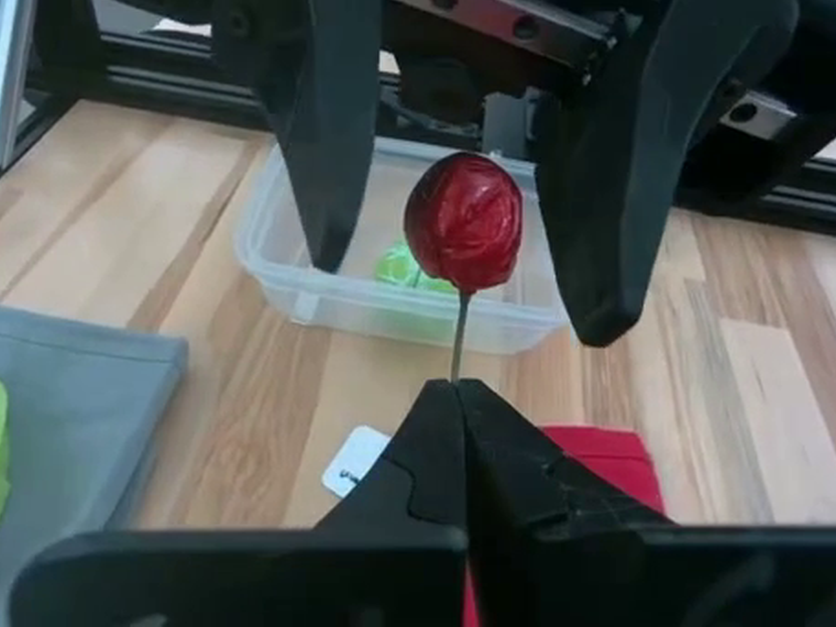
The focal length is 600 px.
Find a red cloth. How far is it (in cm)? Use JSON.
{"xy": [607, 450], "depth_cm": 26.7}
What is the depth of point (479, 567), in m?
0.082
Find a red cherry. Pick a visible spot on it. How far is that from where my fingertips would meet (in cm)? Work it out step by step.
Where the fingertips would meet: pixel (453, 401), depth: about 10.9 cm
Red cherry: pixel (461, 222), depth: about 9.7 cm
Forward = object depth - fingertip depth = 9.7 - 10.9 = -1.2 cm
Right of the fingertips: about 0.0 cm
Down from the fingertips: about -3.1 cm
Distance = sqrt(forward^2 + right^2 + down^2) = sqrt((-1.2)^2 + 0.0^2 + (-3.1)^2) = 3.3 cm
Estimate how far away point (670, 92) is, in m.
0.112
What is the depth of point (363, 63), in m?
0.098
